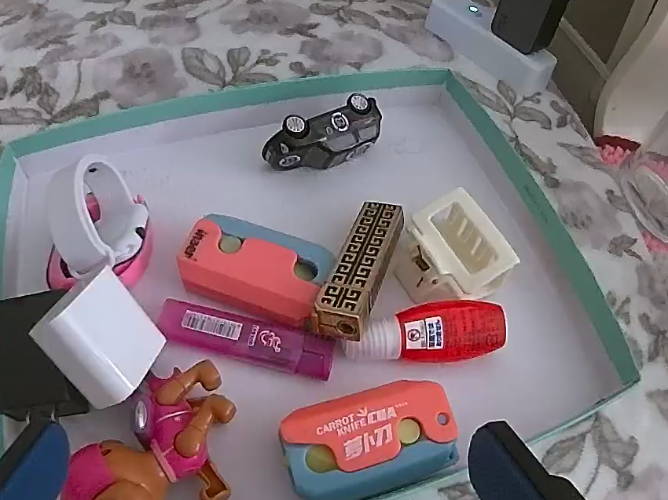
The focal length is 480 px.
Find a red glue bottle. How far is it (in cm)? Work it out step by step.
Location: (445, 333)
Edges: (419, 304), (423, 361)
Apparent size = sqrt((423 - 419)^2 + (361 - 304)^2) = 57 px
Real size ≈ 2.5 cm
Distance = focal length * real size / apparent size = 480 * 2.5 / 57 = 21.1 cm
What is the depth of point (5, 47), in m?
0.37
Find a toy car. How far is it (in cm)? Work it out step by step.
Location: (328, 136)
Edges: (315, 115), (332, 167)
Apparent size = sqrt((332 - 315)^2 + (167 - 115)^2) = 55 px
Real size ≈ 3.1 cm
Distance = focal length * real size / apparent size = 480 * 3.1 / 55 = 27.1 cm
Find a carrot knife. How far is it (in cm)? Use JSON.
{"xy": [367, 454], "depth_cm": 17.4}
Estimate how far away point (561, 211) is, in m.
0.27
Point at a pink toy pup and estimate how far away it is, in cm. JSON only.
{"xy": [147, 458], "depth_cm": 16.8}
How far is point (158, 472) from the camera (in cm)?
16.7
